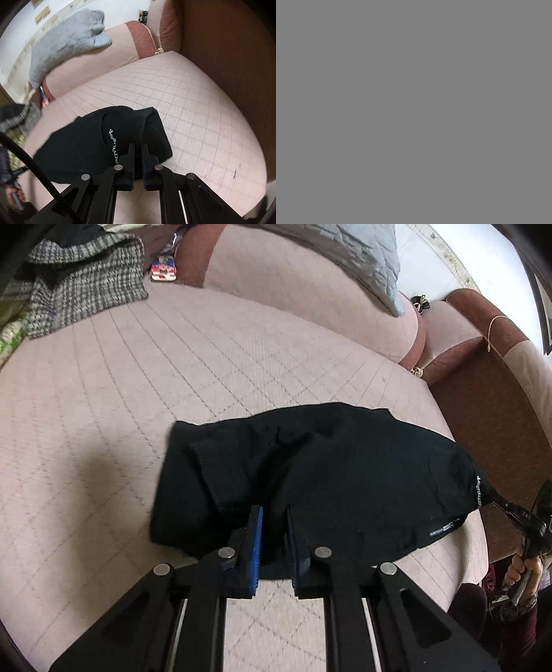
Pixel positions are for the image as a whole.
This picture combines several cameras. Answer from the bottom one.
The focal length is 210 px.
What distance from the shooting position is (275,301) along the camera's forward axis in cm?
40.9

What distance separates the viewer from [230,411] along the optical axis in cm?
20.7

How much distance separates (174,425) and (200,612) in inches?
6.36

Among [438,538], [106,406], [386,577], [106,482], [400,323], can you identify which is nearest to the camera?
[386,577]

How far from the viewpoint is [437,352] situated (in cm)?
53.6

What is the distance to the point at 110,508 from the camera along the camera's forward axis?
0.392 ft

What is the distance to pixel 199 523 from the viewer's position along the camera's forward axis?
135mm

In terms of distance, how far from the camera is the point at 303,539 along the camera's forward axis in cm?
8.4

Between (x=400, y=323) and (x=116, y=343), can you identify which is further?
(x=400, y=323)

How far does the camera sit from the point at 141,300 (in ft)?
0.802

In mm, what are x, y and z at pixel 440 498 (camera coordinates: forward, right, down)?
(243, 250, 66)

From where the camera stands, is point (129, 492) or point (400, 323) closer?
point (129, 492)

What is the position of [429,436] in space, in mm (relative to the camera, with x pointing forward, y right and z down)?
(284, 258, -31)

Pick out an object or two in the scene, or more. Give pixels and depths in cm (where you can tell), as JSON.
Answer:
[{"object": "grey quilted cushion", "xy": [352, 255]}, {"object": "checked grey garment", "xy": [86, 285]}, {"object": "pink quilted sofa seat", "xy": [144, 389], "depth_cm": 17.8}, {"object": "brown armrest", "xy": [483, 389]}]

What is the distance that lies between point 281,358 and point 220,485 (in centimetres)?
22.0

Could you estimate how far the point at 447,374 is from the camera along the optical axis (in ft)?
1.966

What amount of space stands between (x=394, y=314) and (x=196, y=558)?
2.255 ft

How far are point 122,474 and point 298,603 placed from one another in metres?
0.175
